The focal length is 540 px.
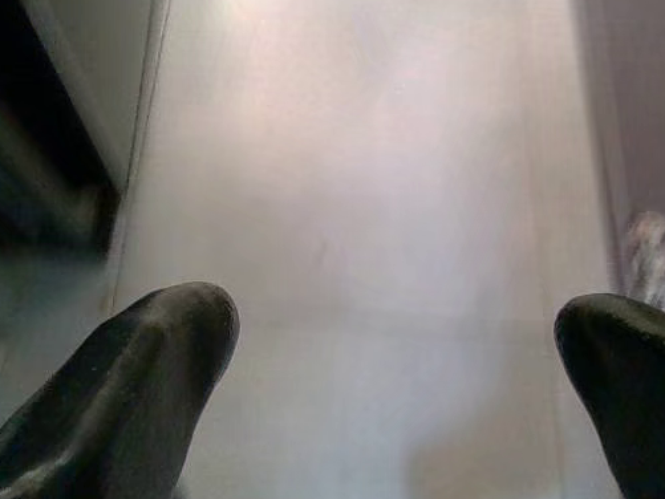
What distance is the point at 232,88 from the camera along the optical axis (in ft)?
2.609

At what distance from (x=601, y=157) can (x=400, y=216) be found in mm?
363

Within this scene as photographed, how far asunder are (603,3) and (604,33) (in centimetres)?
6.7

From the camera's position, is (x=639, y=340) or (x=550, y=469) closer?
(x=639, y=340)

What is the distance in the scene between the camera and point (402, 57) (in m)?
0.840

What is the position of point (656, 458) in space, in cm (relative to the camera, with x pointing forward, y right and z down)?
(7.5, 4.7, 3.0)

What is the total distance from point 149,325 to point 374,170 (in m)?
0.725

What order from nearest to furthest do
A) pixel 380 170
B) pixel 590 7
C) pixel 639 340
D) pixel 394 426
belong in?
pixel 639 340 → pixel 394 426 → pixel 380 170 → pixel 590 7

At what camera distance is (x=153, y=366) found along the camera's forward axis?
0.071 m

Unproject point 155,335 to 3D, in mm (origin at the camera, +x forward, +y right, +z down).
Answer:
(76, -25, 12)

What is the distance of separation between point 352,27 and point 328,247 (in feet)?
1.206

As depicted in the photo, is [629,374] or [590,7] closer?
[629,374]

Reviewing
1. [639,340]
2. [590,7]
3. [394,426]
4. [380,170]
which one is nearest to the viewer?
[639,340]

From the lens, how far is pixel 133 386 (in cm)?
6.7

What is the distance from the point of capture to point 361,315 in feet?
2.333

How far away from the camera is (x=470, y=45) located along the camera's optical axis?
862 millimetres

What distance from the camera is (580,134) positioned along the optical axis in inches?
33.58

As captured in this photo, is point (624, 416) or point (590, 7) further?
point (590, 7)

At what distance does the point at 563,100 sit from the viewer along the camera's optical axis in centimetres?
86.5

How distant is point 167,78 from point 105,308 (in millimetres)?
348

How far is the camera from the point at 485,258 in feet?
2.543

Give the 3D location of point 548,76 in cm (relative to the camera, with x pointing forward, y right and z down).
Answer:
(87.2, 36.2, -29.0)
